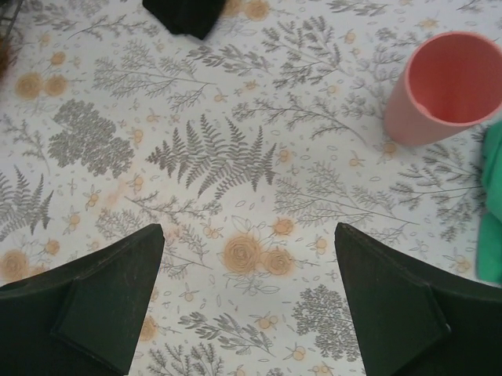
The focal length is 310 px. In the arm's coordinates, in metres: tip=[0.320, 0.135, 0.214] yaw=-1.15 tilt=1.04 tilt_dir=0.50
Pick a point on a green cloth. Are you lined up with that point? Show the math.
Green cloth: at (485, 243)
Going straight down, the gripper lands at: (274, 238)
Offset right in the picture ≈ 0.213 m
Offset up in the picture ≈ -0.007 m
Picture right, in the arm's axes = (cos(yaw), sin(yaw)) = (cos(-1.15), sin(-1.15)) = (0.408, -0.913)
Picture up, in the arm's axes = (-sin(yaw), cos(yaw)) = (0.913, 0.408)
Move = offset right × picture right + offset up × picture up = 0.213 × (0.408, -0.913) + (-0.007) × (0.913, 0.408) = (0.081, -0.197) m
Goal = tip + move = (0.320, 0.135) + (0.081, -0.197) = (0.401, -0.062) m
Length of the move = √(0.081² + (-0.197)²) = 0.213 m
Lined up (within 0.02 m)? 0.213 ≥ 0.02, so no
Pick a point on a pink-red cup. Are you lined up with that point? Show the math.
Pink-red cup: at (447, 92)
Going straight down, the gripper lands at: (274, 238)
Offset right in the picture ≈ 0.175 m
Offset up in the picture ≈ 0.141 m
Picture right, in the arm's axes = (cos(yaw), sin(yaw)) = (cos(-1.15), sin(-1.15)) = (0.408, -0.913)
Picture up, in the arm's axes = (-sin(yaw), cos(yaw)) = (0.913, 0.408)
Move = offset right × picture right + offset up × picture up = 0.175 × (0.408, -0.913) + 0.141 × (0.913, 0.408) = (0.200, -0.102) m
Goal = tip + move = (0.320, 0.135) + (0.200, -0.102) = (0.520, 0.033) m
Length of the move = √(0.200² + (-0.102)²) = 0.225 m
Lined up (within 0.02 m)? 0.225 ≥ 0.02, so no
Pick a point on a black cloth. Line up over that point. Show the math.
Black cloth: at (189, 17)
Going straight down, the gripper lands at: (274, 238)
Offset right in the picture ≈ -0.098 m
Offset up in the picture ≈ 0.264 m
Picture right, in the arm's axes = (cos(yaw), sin(yaw)) = (cos(-1.15), sin(-1.15)) = (0.408, -0.913)
Picture up, in the arm's axes = (-sin(yaw), cos(yaw)) = (0.913, 0.408)
Move = offset right × picture right + offset up × picture up = -0.098 × (0.408, -0.913) + 0.264 × (0.913, 0.408) = (0.201, 0.197) m
Goal = tip + move = (0.320, 0.135) + (0.201, 0.197) = (0.521, 0.332) m
Length of the move = √(0.201² + 0.197²) = 0.281 m
Lined up before moving (within 0.02 m)? 0.281 ≥ 0.02, so no
